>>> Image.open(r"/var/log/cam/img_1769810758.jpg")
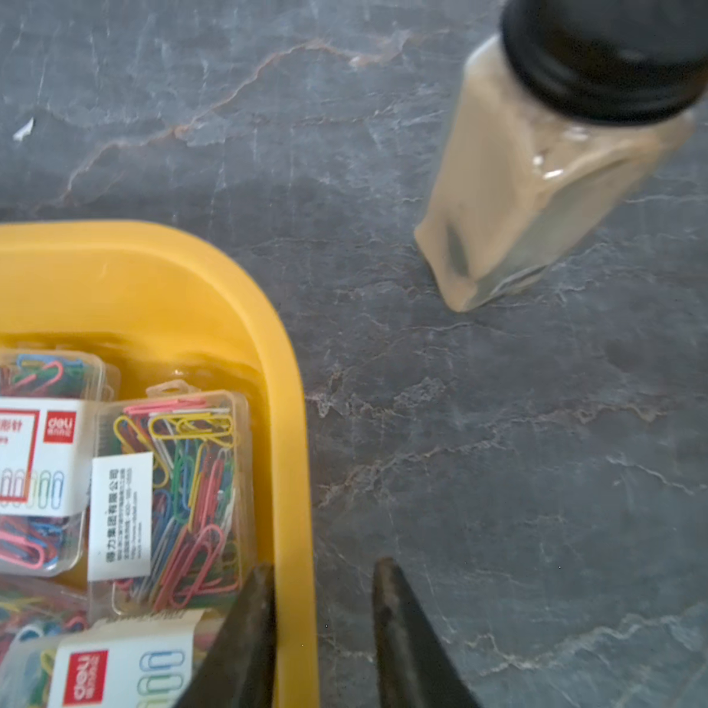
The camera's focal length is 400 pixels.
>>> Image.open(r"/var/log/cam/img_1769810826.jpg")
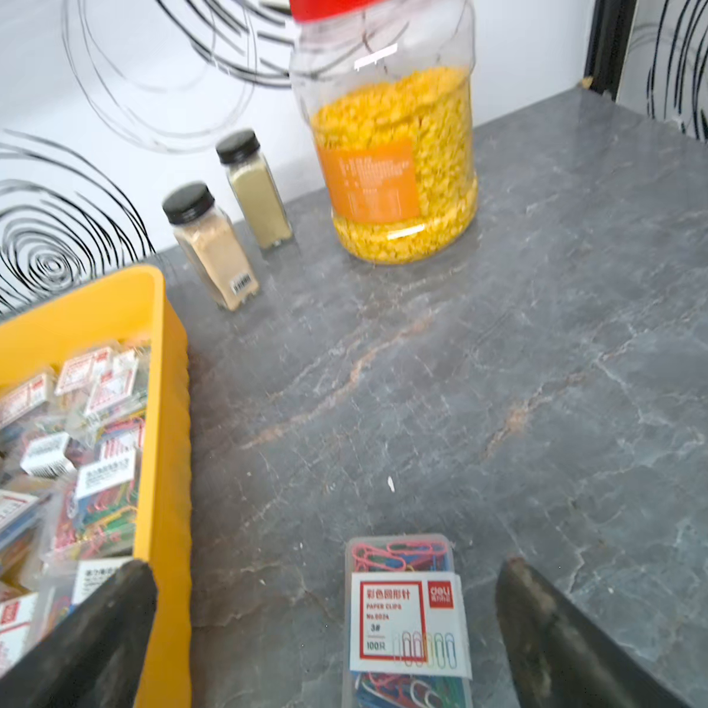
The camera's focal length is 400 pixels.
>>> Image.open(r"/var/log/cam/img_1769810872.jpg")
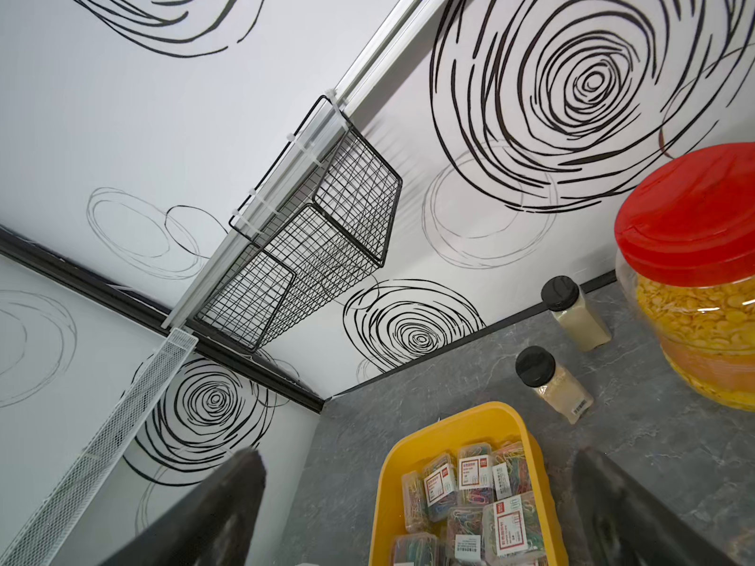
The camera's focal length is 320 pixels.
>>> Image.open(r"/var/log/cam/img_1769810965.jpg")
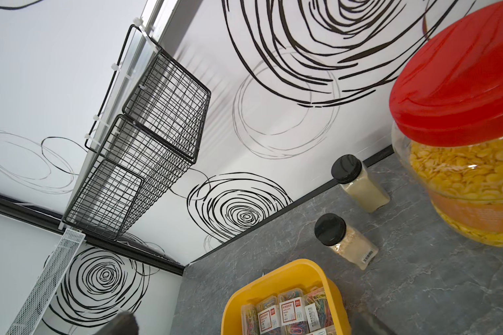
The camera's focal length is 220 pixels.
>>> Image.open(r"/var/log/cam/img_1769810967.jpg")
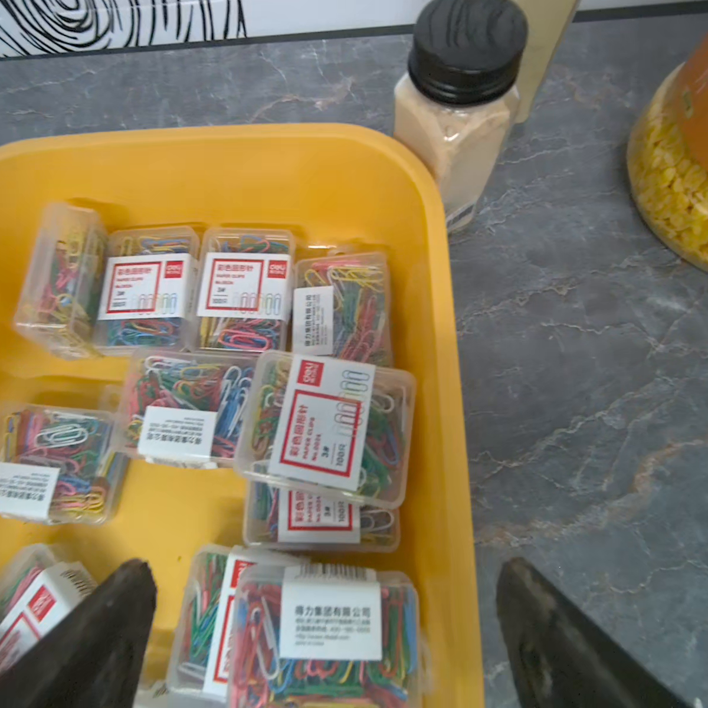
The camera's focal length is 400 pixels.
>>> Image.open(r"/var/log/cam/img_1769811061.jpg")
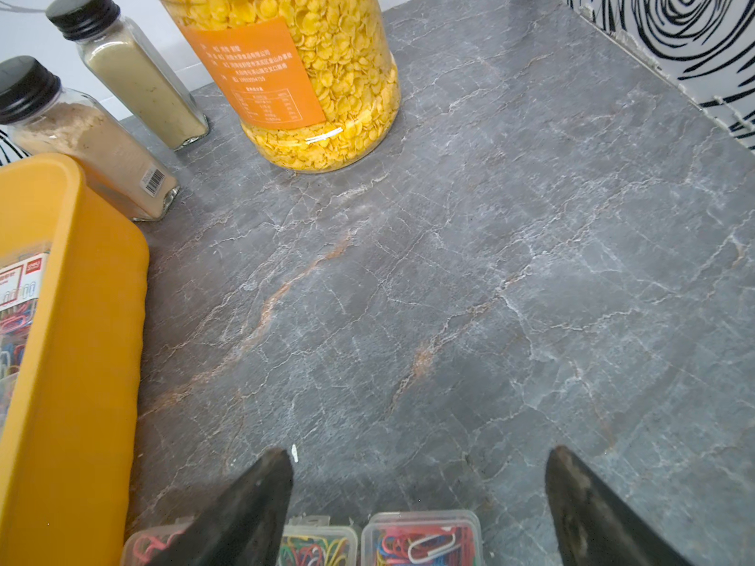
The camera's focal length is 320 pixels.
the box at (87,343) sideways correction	left 17.6 centimeters
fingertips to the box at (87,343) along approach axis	7.2 centimeters
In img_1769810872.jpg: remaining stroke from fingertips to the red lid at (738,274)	11.8 centimeters
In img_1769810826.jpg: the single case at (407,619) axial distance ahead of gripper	4.4 centimeters
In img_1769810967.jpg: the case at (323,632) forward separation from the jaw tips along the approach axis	2.1 centimeters
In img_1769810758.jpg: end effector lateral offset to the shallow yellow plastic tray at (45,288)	left 8.6 centimeters
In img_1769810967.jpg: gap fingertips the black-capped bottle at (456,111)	16.1 centimeters
